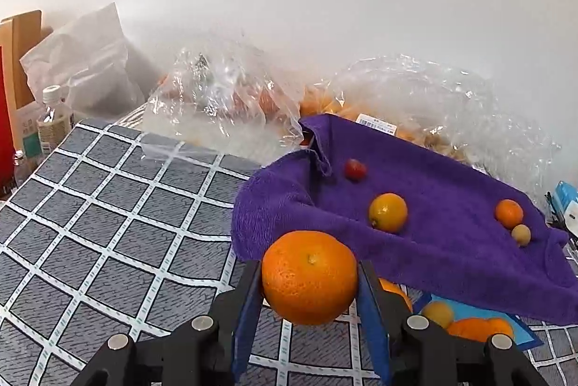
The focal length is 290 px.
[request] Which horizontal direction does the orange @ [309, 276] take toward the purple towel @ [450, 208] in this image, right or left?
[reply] right
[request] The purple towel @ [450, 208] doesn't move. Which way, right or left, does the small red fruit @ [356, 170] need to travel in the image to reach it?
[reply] right
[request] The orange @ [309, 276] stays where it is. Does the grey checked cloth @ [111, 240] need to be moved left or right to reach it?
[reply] right
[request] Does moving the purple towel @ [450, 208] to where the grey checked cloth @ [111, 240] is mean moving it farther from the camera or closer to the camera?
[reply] closer
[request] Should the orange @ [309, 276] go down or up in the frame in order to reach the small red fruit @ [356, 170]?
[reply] up
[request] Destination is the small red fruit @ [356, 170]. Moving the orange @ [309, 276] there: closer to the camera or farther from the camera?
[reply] farther
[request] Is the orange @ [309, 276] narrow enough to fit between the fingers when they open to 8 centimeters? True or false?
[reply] true
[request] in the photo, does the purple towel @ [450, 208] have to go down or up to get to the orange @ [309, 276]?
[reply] down
